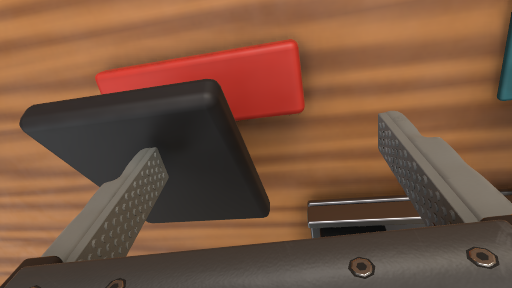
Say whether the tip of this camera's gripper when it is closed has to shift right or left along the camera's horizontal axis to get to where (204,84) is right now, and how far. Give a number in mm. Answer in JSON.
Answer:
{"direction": "left", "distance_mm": 28}

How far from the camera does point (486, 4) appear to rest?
214 millimetres

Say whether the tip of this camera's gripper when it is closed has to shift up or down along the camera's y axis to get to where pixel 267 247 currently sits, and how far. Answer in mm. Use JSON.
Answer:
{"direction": "down", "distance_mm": 20}

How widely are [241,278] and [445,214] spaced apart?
64 millimetres

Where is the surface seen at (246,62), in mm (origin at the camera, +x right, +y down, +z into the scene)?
(-8, -65, 236)

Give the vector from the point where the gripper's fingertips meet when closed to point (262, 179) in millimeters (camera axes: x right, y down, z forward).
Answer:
(2, 35, 155)

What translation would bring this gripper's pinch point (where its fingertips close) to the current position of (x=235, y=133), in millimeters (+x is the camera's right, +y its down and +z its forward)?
(-16, -7, 6)

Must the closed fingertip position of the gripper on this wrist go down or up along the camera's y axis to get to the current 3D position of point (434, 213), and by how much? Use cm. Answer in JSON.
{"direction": "down", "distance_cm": 2.0}

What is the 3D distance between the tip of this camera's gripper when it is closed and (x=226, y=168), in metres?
0.035

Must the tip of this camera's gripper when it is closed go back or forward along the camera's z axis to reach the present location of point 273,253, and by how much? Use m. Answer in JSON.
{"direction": "back", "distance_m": 0.090}

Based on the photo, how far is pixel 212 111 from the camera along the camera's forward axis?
0.137 m

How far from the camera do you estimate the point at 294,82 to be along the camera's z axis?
23.8cm

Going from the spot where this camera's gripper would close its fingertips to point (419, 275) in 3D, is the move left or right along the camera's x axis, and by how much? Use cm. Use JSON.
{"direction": "right", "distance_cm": 2.4}

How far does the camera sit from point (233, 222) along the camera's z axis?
0.339 meters

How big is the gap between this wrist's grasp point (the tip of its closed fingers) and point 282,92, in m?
0.102

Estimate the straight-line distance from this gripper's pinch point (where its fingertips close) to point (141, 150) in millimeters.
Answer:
64

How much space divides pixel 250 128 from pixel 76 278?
22.3cm

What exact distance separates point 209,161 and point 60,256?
8.9cm

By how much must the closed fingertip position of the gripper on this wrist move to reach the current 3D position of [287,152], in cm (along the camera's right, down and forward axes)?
(2.6, 0.6, 13.7)

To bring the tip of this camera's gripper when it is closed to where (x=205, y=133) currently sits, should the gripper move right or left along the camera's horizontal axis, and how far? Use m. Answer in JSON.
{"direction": "left", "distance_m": 0.030}
